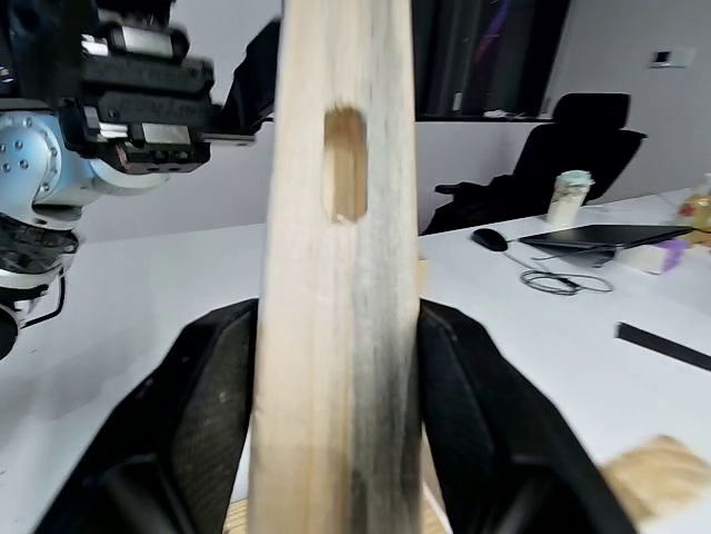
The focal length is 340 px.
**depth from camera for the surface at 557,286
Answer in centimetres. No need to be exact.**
69 cm

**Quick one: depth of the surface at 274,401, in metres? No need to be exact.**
0.08 m

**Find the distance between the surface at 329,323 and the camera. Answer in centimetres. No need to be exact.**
8 cm

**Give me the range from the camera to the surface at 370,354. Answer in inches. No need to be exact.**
3 in

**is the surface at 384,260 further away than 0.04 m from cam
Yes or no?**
yes

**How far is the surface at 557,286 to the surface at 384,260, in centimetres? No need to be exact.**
73 cm

